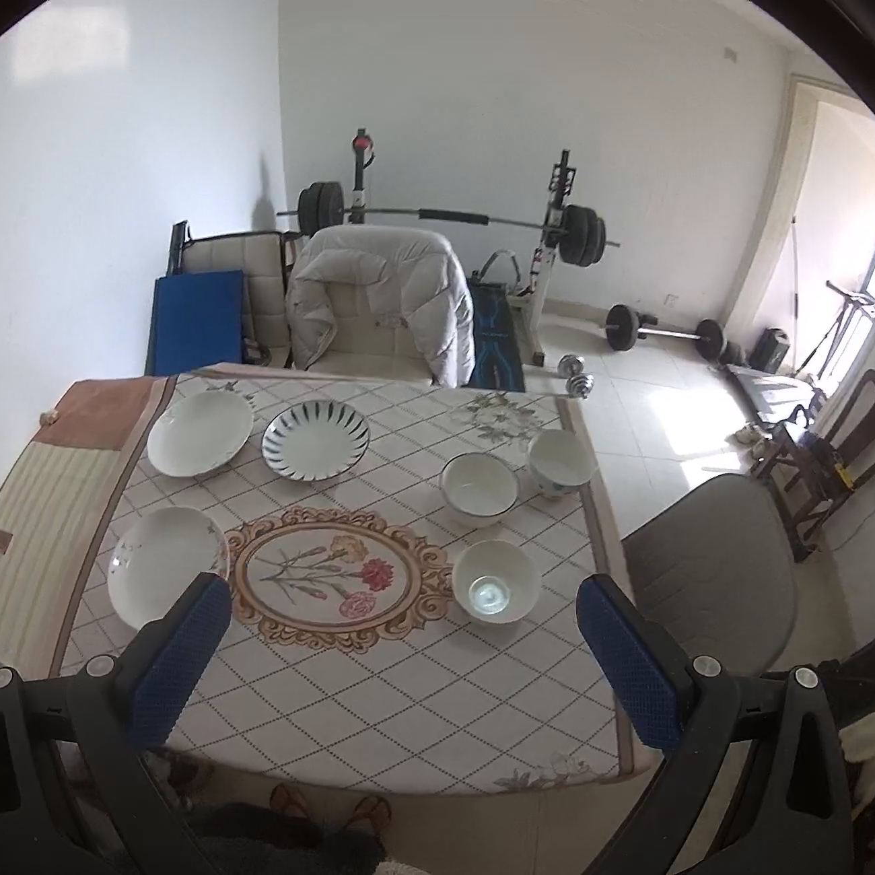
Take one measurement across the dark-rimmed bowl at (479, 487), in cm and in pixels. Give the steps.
Physical size ≈ 11.2 cm
Edge pixels: (449, 459), (504, 513)
Size in pixels = √((504 - 449)² + (513 - 459)²) = 77 px
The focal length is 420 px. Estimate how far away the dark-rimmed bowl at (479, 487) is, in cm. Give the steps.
Distance from the camera = focal length · physical size / size in pixels = 420 · 11.2 / 77 = 61.1 cm
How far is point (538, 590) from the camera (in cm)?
47.9
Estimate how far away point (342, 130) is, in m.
1.696
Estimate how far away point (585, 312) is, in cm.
239.0
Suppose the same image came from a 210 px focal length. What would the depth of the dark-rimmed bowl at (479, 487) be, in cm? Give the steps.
Distance from the camera = focal length · physical size / size in pixels = 210 · 11.2 / 77 = 30.5 cm
